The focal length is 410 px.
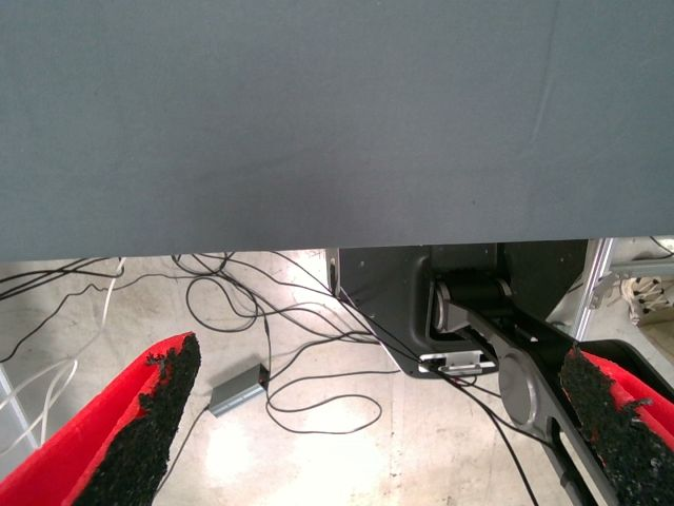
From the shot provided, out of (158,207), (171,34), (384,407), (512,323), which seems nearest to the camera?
(171,34)

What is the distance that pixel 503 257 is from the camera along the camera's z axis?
3.376 ft

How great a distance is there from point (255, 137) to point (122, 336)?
1.385m

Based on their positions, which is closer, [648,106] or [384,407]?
[648,106]

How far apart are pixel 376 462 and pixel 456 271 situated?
115.0 centimetres

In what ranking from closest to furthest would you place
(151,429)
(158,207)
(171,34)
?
(151,429), (171,34), (158,207)

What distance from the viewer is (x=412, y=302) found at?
102.6 centimetres

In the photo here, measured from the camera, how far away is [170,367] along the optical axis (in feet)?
0.266

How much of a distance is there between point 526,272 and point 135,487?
1.096 meters

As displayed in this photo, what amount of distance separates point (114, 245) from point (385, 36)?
217mm

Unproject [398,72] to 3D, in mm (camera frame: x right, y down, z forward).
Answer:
(33, -111, 245)

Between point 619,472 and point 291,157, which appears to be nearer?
point 619,472

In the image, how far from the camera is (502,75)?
0.251m

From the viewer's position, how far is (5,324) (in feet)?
4.387

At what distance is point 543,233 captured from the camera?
0.302 meters

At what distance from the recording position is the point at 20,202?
0.255m

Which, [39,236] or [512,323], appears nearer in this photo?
[39,236]

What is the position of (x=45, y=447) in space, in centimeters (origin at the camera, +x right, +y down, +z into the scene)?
(-4.5, 2.8, 6.1)

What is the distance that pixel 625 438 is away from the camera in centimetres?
7.8

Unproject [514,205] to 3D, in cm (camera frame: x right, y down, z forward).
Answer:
(12.1, -3.8, 29.0)

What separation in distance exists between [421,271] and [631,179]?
0.736 metres

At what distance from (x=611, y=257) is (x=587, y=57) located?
4.083 ft

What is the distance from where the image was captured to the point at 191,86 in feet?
0.775
